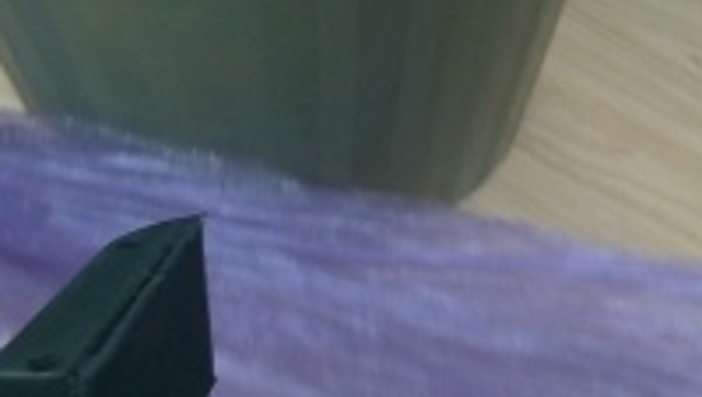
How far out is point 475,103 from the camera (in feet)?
0.65

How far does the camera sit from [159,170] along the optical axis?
0.23 meters

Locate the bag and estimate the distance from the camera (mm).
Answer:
[451, 360], 194 mm

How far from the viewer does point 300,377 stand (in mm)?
191

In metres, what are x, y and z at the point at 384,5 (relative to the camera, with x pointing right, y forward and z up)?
(0.007, 0.163, 0.041)

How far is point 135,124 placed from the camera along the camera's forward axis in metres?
0.21

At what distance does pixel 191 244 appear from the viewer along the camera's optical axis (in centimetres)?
9.3

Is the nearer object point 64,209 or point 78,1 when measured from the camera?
point 78,1

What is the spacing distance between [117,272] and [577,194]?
0.17 meters

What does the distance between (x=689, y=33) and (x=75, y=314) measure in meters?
0.27

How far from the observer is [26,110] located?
0.817 feet

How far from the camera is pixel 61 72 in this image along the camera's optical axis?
20.5cm

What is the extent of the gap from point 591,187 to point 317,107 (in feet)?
0.32

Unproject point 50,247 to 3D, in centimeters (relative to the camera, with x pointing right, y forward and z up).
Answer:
(-8.2, 21.6, -1.4)

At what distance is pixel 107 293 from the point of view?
0.08 metres

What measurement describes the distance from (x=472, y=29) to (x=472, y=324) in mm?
77

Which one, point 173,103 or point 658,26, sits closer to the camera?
point 173,103

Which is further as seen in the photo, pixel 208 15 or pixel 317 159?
pixel 317 159
